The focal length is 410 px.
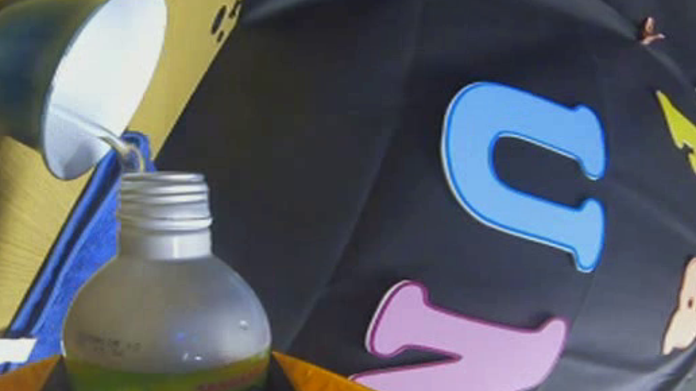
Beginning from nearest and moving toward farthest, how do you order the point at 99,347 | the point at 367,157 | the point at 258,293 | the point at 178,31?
1. the point at 99,347
2. the point at 178,31
3. the point at 258,293
4. the point at 367,157

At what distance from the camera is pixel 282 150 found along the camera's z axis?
52.0cm

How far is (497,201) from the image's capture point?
0.542 meters

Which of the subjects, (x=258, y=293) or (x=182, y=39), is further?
(x=258, y=293)

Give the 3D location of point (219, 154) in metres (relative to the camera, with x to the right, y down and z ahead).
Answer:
(-0.163, -0.060, 0.504)

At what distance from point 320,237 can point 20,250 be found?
1.114 feet

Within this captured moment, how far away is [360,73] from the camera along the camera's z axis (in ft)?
1.958

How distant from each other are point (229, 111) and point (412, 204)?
0.921 ft

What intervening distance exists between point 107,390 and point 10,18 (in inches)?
5.10

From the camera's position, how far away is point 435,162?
1.803 feet

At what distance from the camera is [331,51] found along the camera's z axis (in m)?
0.609

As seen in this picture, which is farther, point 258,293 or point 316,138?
point 316,138

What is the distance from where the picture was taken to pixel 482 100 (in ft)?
1.992

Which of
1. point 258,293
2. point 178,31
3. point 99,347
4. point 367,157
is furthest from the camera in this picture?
point 367,157

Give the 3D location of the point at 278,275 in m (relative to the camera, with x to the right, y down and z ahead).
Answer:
(-0.078, 0.103, 0.455)

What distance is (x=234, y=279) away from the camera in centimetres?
11.8

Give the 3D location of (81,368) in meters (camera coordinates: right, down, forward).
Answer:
(-0.069, 0.056, 0.086)

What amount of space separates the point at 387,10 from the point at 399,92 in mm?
180

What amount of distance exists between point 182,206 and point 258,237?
370 millimetres

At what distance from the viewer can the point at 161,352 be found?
8.9cm

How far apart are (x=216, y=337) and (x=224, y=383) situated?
1.6cm

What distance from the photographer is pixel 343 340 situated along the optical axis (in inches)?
17.33

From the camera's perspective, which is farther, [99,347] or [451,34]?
[451,34]
